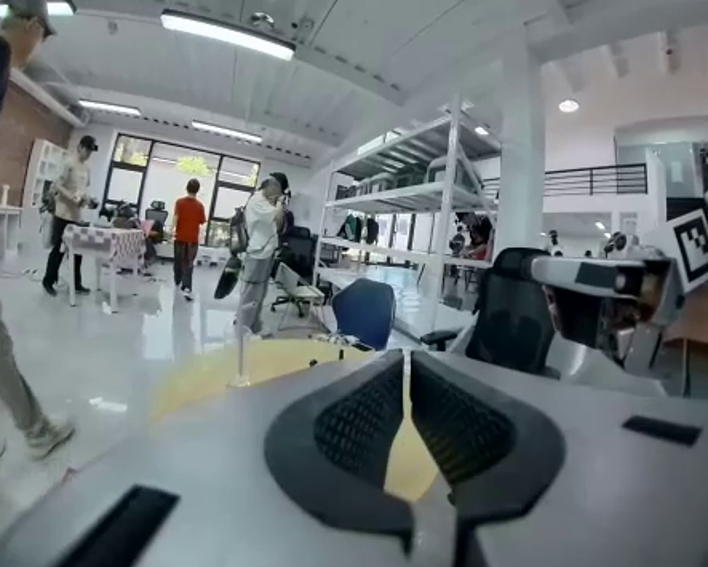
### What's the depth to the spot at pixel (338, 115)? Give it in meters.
3.297 meters.

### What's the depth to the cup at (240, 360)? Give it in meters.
0.537 meters.

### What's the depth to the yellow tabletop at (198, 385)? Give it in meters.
0.549 meters.

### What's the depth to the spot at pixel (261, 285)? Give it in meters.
2.333 meters.

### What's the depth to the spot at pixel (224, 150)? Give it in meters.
4.736 meters.

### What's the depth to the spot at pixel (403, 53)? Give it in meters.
1.662 meters.

